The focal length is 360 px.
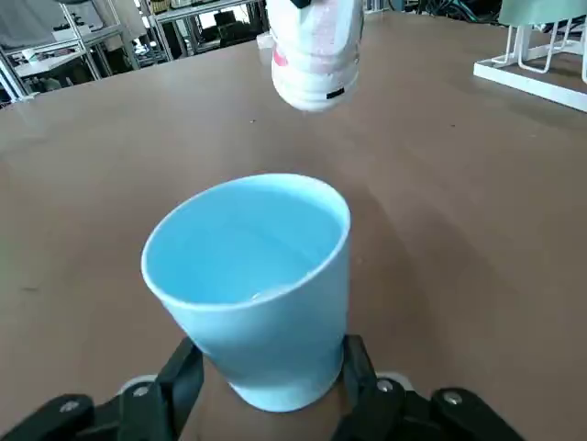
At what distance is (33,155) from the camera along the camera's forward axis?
54.5cm

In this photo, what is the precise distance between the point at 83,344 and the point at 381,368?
0.172m

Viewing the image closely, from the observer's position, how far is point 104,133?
56.7cm

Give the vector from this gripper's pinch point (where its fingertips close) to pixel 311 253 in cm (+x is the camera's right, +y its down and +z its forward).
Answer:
(1.7, -3.9, 1.8)

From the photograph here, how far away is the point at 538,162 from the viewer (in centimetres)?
27.5

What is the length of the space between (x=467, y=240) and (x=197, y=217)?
6.42 inches

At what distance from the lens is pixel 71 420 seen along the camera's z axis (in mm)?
93

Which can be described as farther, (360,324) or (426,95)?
(426,95)

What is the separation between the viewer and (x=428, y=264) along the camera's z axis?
211mm

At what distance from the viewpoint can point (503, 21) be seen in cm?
34.5

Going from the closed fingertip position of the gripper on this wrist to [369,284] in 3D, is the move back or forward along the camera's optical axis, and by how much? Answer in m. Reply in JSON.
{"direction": "forward", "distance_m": 0.051}

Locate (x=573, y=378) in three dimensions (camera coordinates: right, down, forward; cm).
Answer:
(11.5, 6.4, 14.5)

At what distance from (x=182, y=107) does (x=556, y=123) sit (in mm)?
529

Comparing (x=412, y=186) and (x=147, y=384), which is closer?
(x=147, y=384)

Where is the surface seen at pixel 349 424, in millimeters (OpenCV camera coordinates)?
(13, 46, 81)

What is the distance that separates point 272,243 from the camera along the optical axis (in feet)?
0.592

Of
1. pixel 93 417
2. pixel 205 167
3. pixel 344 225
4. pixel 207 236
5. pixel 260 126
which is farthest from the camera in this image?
pixel 260 126

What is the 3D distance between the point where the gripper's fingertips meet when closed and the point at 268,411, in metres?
0.029

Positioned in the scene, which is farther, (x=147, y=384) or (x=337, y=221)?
(x=337, y=221)

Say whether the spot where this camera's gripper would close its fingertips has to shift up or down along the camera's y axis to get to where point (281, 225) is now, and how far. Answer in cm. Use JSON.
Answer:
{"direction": "up", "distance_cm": 5.3}

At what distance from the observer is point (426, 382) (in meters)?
0.154

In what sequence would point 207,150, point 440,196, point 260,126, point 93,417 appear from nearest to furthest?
point 93,417, point 440,196, point 207,150, point 260,126

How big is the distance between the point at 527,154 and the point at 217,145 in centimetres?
32.1

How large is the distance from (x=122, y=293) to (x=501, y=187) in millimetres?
279

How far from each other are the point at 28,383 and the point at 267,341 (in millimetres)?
164

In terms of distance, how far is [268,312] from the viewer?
0.363ft

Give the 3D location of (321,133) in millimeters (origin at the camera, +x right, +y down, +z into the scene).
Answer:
(30, -100, 401)
